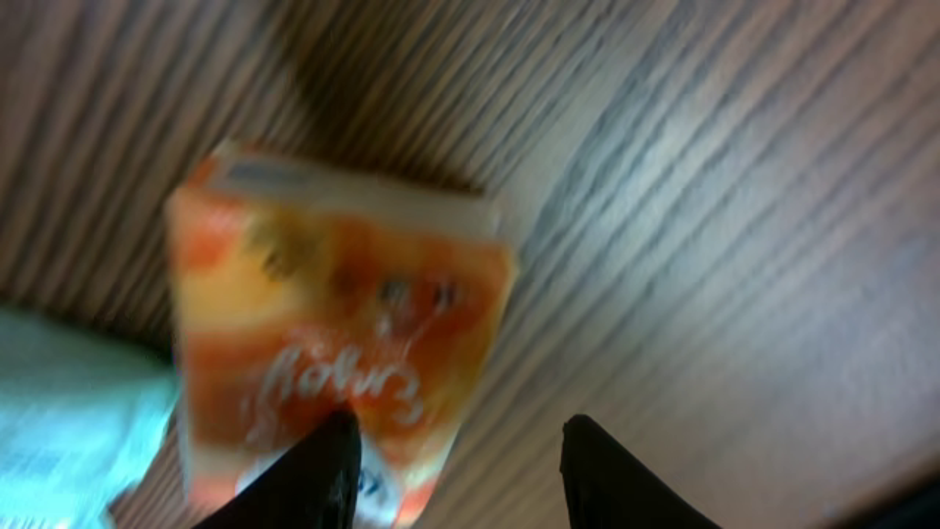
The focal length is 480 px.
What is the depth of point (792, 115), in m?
0.10
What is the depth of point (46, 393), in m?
0.09
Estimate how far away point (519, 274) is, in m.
0.11
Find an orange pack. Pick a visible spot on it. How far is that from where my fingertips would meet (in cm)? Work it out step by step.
Where the fingertips would meet: at (465, 437), depth ≈ 9.5 cm
Orange pack: at (338, 324), depth ≈ 7.6 cm
Ahead = object depth - fingertip depth = 7.6 - 9.5 = -1.9 cm
Right of the fingertips ≈ -2.0 cm
Down from the fingertips ≈ -2.5 cm
Straight-line distance = sqrt(ahead^2 + right^2 + down^2) = sqrt((-1.9)^2 + (-2.0)^2 + (-2.5)^2) = 3.7 cm
